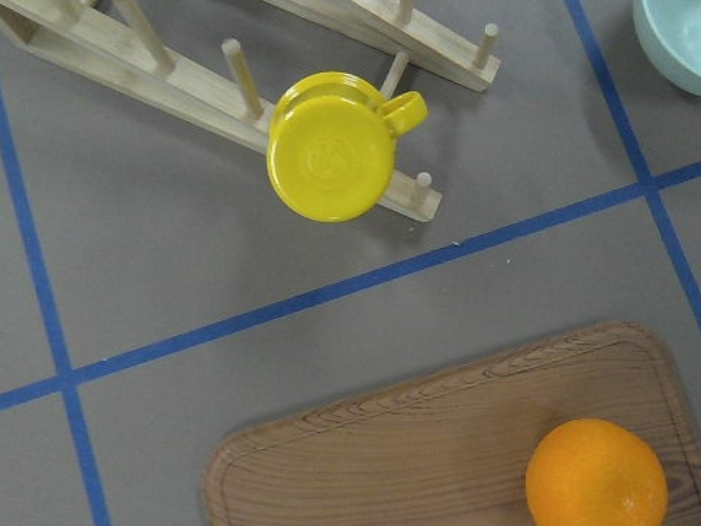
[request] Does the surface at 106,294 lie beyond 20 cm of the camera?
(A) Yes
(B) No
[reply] (A) Yes
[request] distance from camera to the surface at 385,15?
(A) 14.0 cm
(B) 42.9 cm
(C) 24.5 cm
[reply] (B) 42.9 cm
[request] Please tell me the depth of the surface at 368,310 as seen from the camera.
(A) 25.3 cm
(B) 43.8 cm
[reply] (B) 43.8 cm
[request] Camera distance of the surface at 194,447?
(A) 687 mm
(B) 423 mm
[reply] (B) 423 mm
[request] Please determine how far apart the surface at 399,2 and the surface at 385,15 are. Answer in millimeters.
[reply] 13 mm
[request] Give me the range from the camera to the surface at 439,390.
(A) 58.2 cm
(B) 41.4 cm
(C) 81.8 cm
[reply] (B) 41.4 cm
